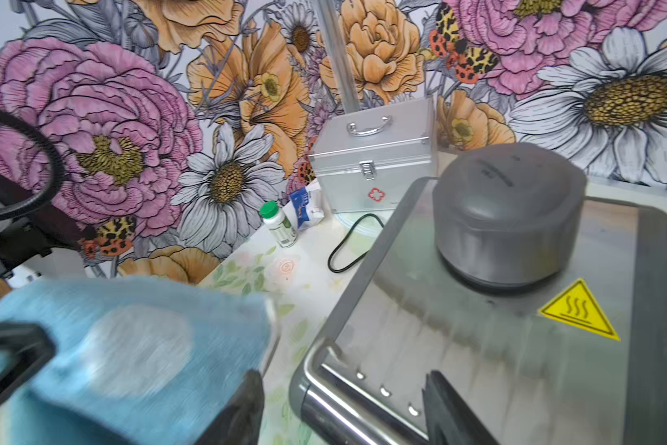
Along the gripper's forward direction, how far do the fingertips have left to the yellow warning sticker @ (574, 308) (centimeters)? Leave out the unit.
5.0
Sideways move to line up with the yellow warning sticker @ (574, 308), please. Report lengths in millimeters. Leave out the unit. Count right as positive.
122
